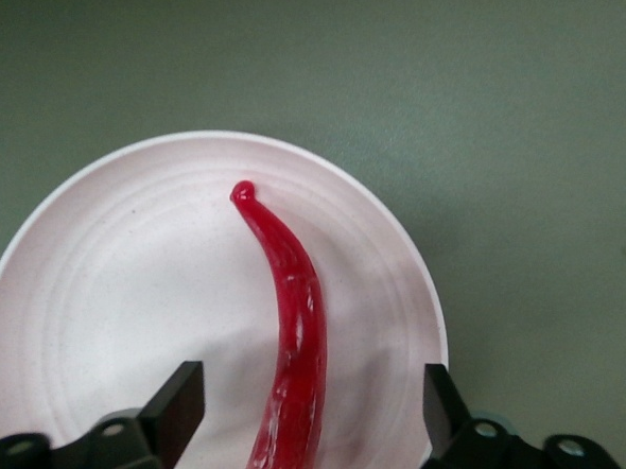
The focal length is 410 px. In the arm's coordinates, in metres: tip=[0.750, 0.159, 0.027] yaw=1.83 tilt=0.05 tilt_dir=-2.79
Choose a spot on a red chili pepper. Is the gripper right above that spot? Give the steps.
Red chili pepper: pixel (287, 443)
Going straight down, the gripper lands at: (316, 367)
Error right in the image ≈ -0.012 m
Error up in the image ≈ -0.028 m
Image right, in the arm's axes = (cos(yaw), sin(yaw)) = (cos(1.83), sin(1.83)) = (-0.256, 0.967)
Image up, in the arm's axes = (-sin(yaw), cos(yaw)) = (-0.967, -0.256)
Move = error right × image right + error up × image up = -0.012 × (-0.256, 0.967) + (-0.028) × (-0.967, -0.256) = (0.030, -0.004) m
Goal = tip + move = (0.750, 0.159) + (0.030, -0.004) = (0.780, 0.155) m
Length of the move = √(0.030² + (-0.004)²) = 0.030 m
Lined up (within 0.02 m)? 0.030 ≥ 0.02, so no
